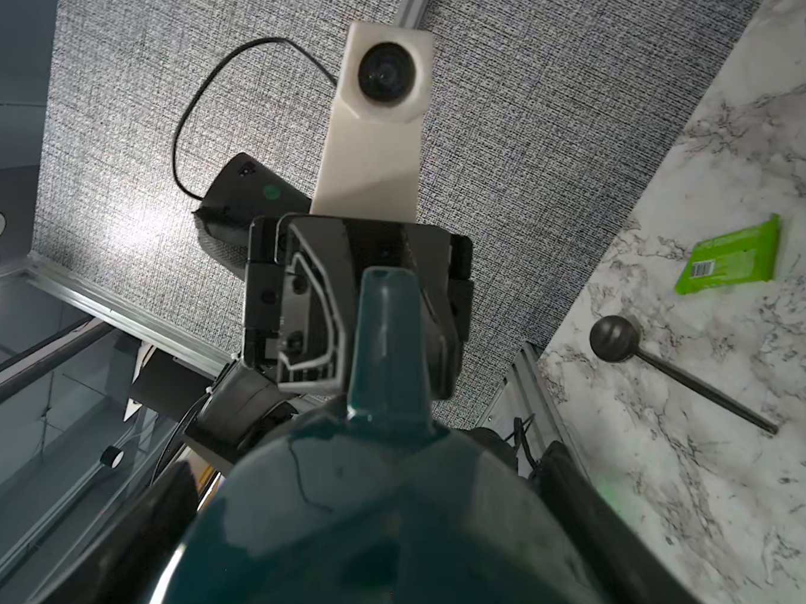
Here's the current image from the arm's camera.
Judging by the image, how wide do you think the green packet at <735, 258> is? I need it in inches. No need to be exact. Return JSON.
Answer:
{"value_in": 2}
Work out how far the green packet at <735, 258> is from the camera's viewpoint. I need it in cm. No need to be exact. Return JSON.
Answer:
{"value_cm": 34}
